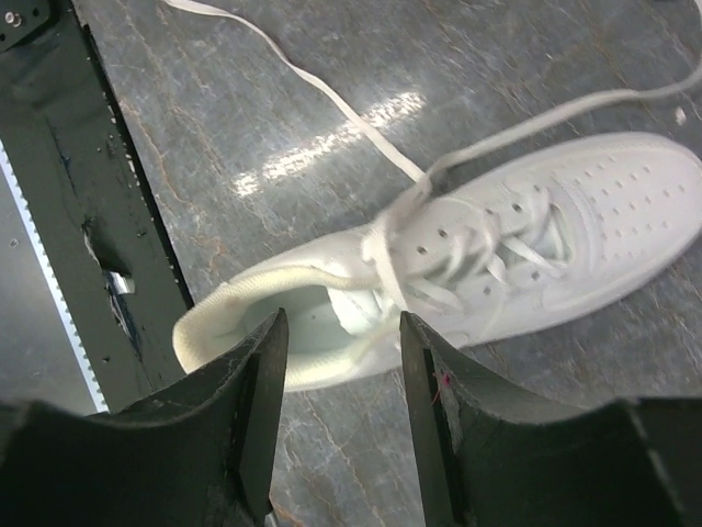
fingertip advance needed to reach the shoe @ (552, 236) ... 0.061 m
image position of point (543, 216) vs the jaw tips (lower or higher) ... higher
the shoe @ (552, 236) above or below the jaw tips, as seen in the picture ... above
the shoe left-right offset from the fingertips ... right: 0.099 m
